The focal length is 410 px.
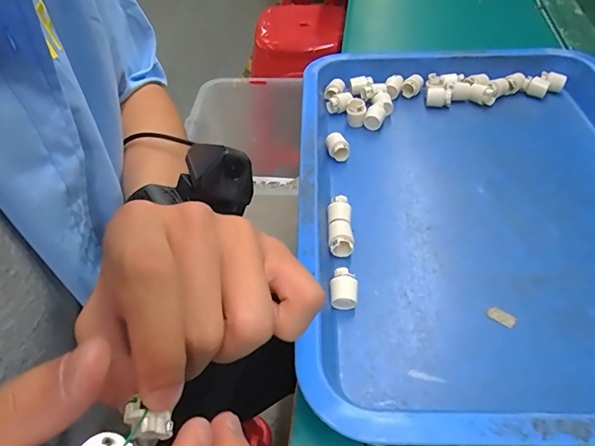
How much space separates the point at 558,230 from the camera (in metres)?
0.341

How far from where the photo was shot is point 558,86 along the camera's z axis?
0.485 metres

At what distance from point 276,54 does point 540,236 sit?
42.43 inches

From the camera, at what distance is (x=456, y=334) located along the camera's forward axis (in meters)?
0.294

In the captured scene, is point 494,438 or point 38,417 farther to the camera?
point 494,438

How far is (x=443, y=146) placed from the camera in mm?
440

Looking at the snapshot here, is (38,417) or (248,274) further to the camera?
(248,274)

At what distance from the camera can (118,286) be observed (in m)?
0.128

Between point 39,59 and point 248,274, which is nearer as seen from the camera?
point 248,274

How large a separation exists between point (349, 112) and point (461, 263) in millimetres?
212

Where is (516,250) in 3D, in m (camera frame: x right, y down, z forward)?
(0.176, 0.022, 0.330)

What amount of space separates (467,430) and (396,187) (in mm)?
233

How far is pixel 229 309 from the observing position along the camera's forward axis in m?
0.157

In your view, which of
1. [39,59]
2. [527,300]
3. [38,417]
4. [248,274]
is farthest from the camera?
[527,300]

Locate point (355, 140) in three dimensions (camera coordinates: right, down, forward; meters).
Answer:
(0.064, -0.091, 0.454)

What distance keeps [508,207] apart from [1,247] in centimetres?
36.9

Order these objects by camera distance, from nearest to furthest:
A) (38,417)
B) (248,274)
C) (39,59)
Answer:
(38,417) < (248,274) < (39,59)

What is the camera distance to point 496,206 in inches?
14.34

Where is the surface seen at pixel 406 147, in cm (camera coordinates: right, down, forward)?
(11.8, -8.2, 44.7)

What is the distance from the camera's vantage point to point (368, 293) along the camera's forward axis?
32.5cm

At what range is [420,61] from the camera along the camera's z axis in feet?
1.589

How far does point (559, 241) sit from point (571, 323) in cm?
7.1

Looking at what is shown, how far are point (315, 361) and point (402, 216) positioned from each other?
17.0 cm
